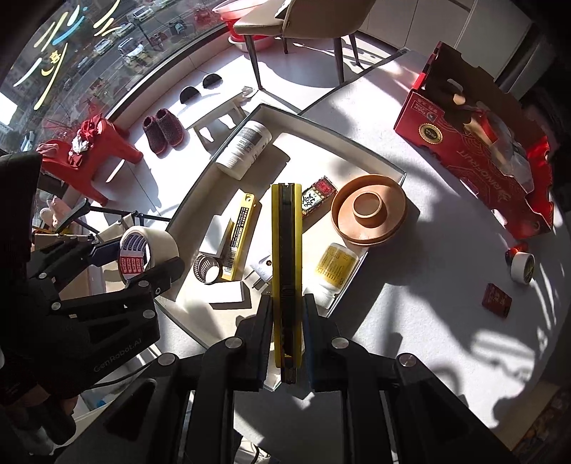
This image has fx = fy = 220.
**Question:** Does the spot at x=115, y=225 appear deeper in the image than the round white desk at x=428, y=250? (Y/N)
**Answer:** Y

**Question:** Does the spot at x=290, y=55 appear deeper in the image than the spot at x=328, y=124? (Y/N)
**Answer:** Y

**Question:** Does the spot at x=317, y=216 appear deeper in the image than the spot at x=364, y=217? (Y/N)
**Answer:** Y

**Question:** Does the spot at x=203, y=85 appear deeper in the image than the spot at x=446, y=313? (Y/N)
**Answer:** Y

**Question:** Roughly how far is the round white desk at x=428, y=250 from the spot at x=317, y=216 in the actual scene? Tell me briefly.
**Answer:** distance from the round white desk at x=428, y=250 to the spot at x=317, y=216 is roughly 14.9 cm

